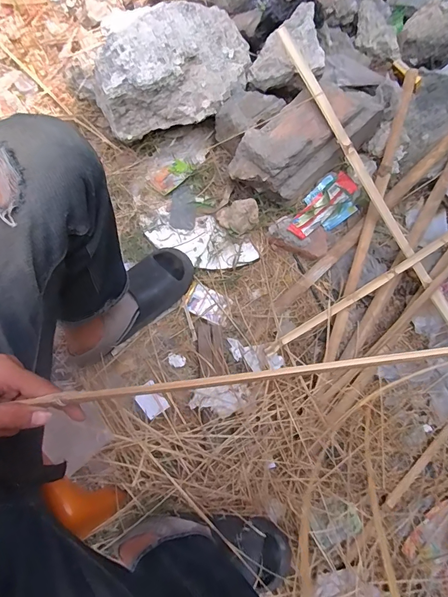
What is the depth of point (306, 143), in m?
0.776
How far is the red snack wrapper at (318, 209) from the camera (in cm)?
87.0
